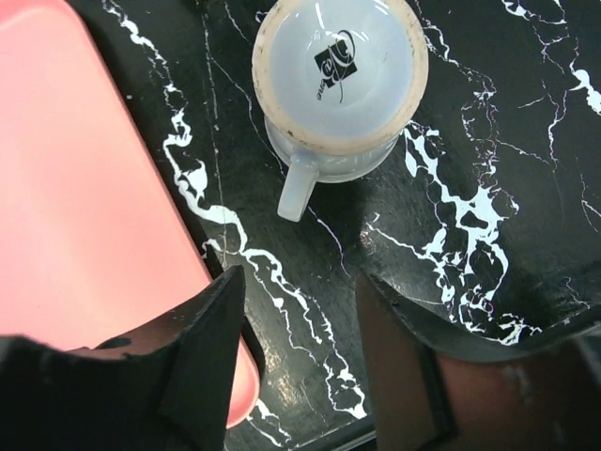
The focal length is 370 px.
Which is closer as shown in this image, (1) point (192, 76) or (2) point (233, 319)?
(2) point (233, 319)

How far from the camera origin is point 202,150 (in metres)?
0.24

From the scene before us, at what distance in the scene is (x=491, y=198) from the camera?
233mm

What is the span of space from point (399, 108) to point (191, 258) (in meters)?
0.17

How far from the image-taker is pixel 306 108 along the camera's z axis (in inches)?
5.48

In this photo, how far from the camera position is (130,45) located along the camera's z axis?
232 millimetres

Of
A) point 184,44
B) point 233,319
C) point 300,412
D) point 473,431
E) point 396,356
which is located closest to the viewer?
point 473,431

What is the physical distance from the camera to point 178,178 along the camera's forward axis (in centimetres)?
24.2

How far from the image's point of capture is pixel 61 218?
247 mm

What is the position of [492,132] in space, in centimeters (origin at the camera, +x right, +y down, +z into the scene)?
(11.7, -6.1, 22.8)

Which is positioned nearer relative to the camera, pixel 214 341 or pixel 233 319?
pixel 214 341

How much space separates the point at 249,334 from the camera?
25.4 centimetres

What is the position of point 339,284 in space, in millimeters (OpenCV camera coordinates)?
(23, 36, 246)

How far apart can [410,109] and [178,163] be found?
0.517 ft

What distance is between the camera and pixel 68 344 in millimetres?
259

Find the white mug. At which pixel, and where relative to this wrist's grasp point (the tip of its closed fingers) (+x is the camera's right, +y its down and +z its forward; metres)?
[340, 66], offset (0.015, -0.080, -0.013)

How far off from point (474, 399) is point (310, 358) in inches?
8.40
